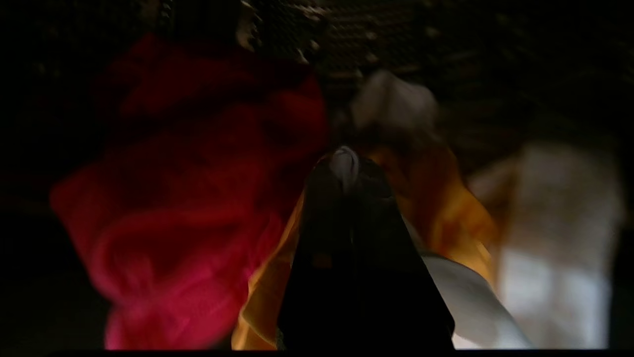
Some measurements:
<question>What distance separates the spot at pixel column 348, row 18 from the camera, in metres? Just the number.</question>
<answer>0.363</answer>
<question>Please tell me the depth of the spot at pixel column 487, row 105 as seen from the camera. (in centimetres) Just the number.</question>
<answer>31.1</answer>
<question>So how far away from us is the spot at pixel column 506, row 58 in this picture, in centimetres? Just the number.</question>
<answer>31.0</answer>
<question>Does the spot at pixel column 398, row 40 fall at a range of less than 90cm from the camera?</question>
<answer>yes</answer>
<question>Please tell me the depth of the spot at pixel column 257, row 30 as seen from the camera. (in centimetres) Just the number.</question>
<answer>37.4</answer>
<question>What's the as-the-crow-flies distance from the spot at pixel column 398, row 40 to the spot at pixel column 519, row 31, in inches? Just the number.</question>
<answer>4.6</answer>
